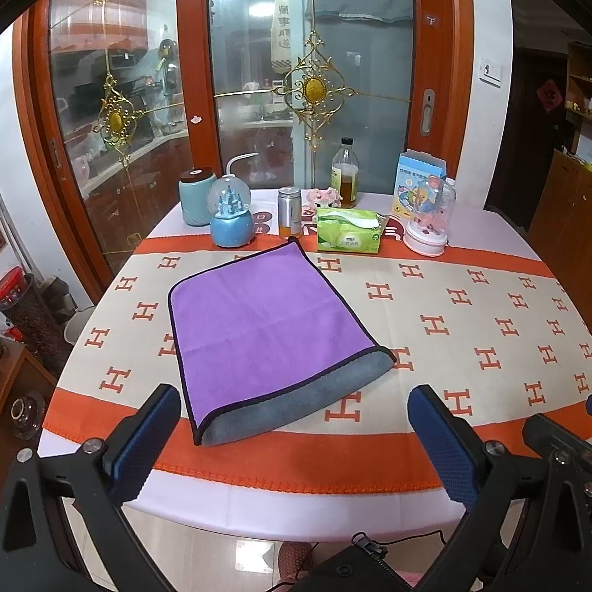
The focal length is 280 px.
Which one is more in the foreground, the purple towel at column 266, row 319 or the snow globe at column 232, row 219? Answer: The purple towel.
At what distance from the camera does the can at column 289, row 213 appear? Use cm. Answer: 58.6 cm.
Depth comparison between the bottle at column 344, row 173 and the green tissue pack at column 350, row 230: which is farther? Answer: The bottle.
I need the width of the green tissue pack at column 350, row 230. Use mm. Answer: 136 mm.
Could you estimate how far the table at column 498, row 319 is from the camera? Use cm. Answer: 44.6 cm.
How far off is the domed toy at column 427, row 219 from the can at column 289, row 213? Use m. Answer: 0.311 m.
